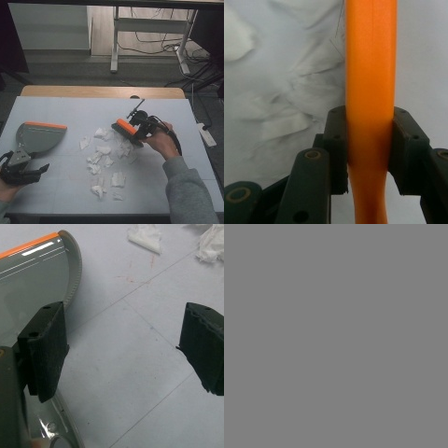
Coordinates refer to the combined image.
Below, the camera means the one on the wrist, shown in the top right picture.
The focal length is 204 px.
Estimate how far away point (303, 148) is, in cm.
15.6
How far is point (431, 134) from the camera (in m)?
0.17
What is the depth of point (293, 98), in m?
0.15
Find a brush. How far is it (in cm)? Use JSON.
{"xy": [371, 70], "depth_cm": 8.6}
